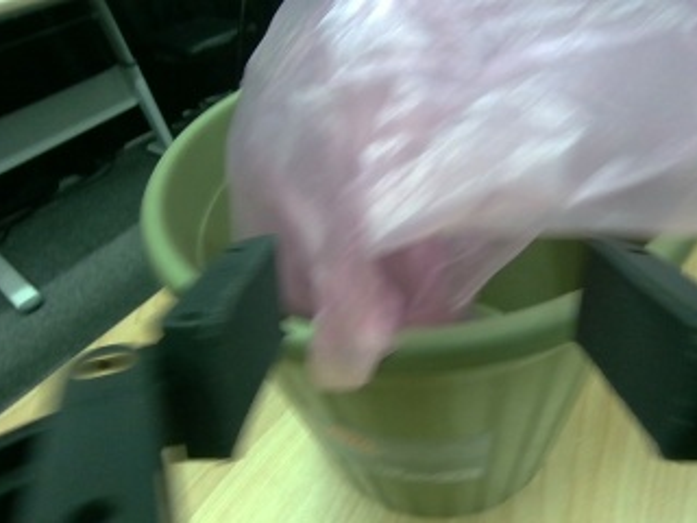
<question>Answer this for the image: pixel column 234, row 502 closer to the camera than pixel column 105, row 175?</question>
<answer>yes</answer>
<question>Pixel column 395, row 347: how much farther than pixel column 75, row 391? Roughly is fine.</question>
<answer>about 6 centimeters</answer>
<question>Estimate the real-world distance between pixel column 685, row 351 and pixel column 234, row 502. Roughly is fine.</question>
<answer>about 29 centimeters</answer>
